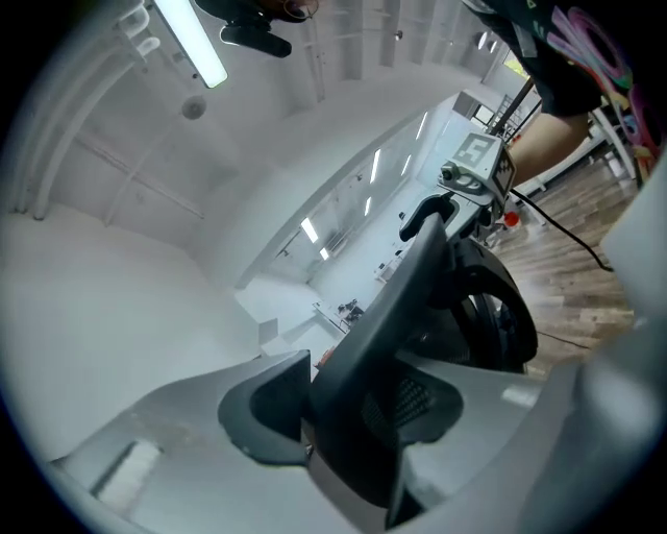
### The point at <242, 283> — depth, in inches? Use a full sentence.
The camera is separated from the point at <242, 283> by 62.6 in.

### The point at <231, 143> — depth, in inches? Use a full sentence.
The camera is separated from the point at <231, 143> by 55.1 in.

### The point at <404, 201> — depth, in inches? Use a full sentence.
The camera is separated from the point at <404, 201> by 227.2 in.

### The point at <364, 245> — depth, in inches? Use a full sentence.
The camera is separated from the point at <364, 245> by 232.5 in.

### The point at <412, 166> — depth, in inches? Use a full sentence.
The camera is separated from the point at <412, 166> by 199.1 in.

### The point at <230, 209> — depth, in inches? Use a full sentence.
The camera is separated from the point at <230, 209> by 63.8 in.

